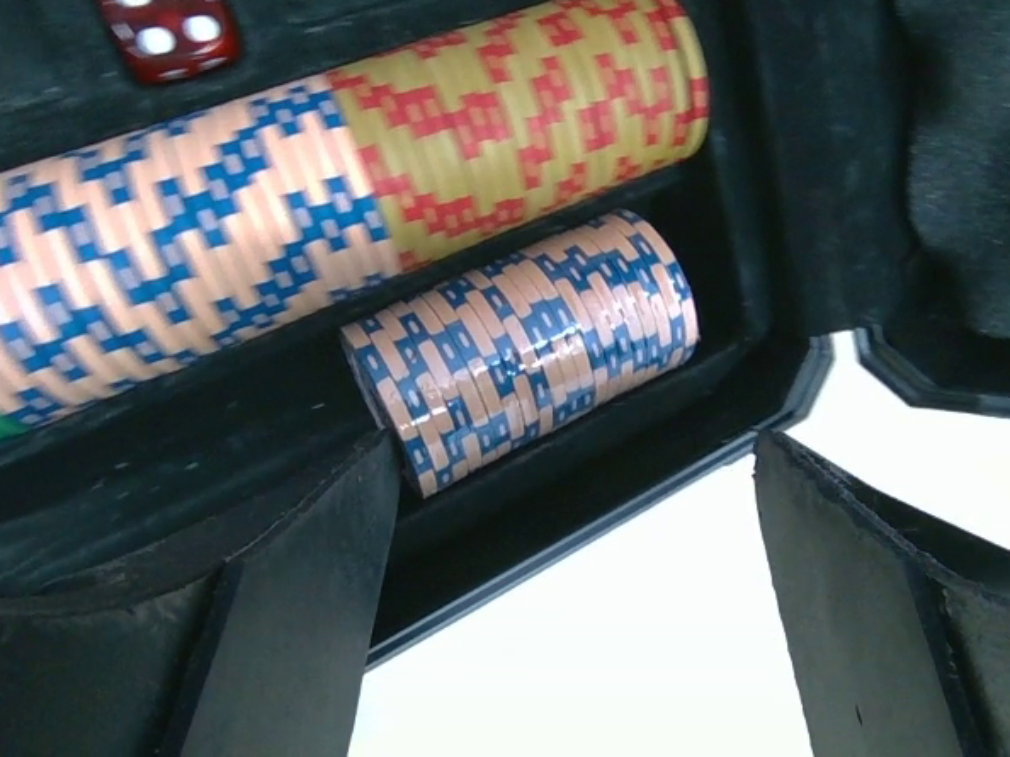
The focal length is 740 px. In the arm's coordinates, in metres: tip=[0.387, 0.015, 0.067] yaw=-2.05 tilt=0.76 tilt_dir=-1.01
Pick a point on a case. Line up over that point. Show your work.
Case: at (976, 186)
Spot straight below the gripper: (535, 461)
Gap right in the image ≈ 0.086 m
Gap up in the image ≈ 0.060 m
Image right, in the arm's axes = (cos(yaw), sin(yaw)) = (cos(-2.05), sin(-2.05)) = (-0.461, -0.887)
Image up, in the arm's axes = (-sin(yaw), cos(yaw)) = (0.887, -0.461)
Move = gap right × image right + gap up × image up = 0.086 × (-0.461, -0.887) + 0.060 × (0.887, -0.461) = (0.014, -0.104) m
Goal = tip + move = (0.387, 0.015) + (0.014, -0.104) = (0.401, -0.089) m
Length of the move = √(0.014² + (-0.104)²) = 0.105 m
Lined up before moving (within 0.02 m)? 0.105 ≥ 0.02, so no
